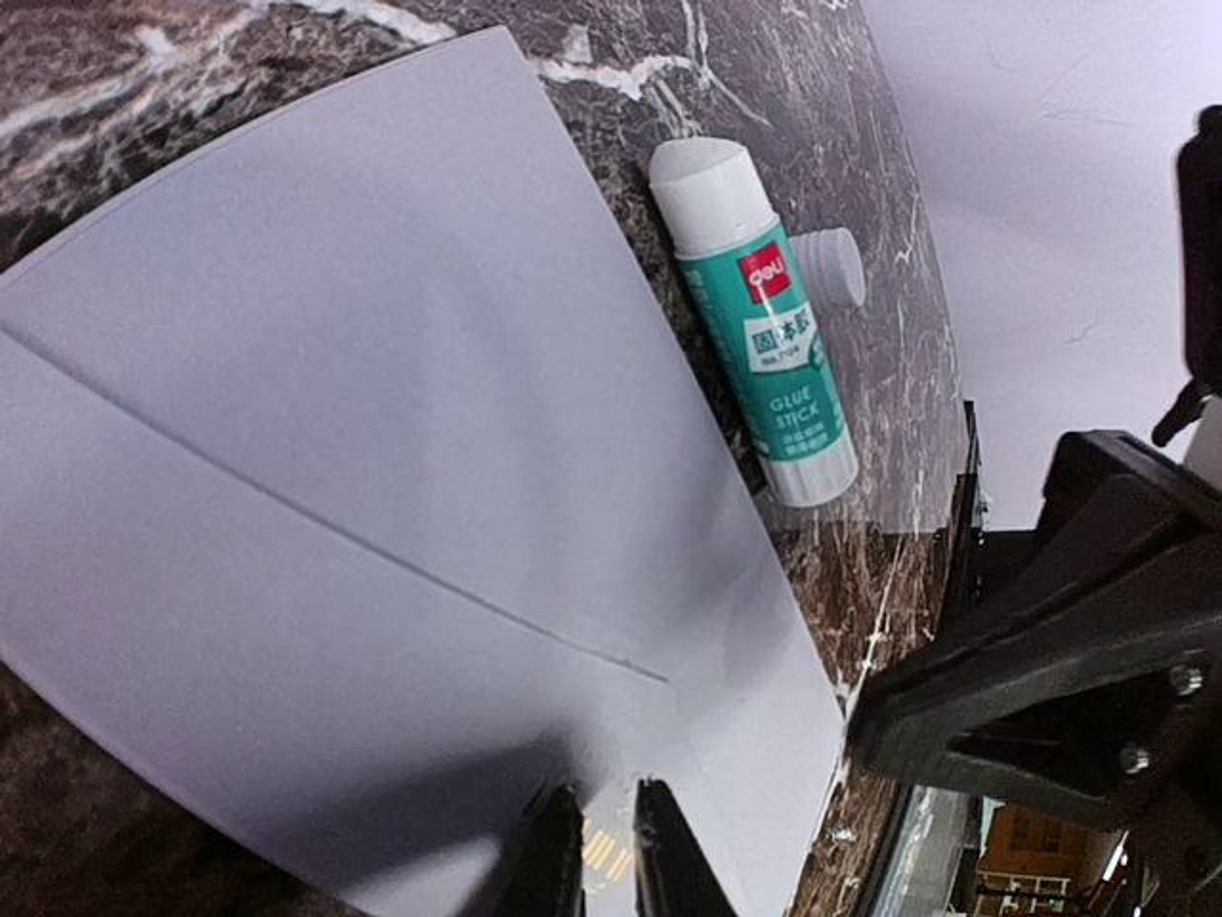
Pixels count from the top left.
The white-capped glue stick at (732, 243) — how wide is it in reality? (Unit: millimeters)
Around 21 millimeters across.

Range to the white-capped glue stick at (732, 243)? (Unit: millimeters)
118 millimeters.

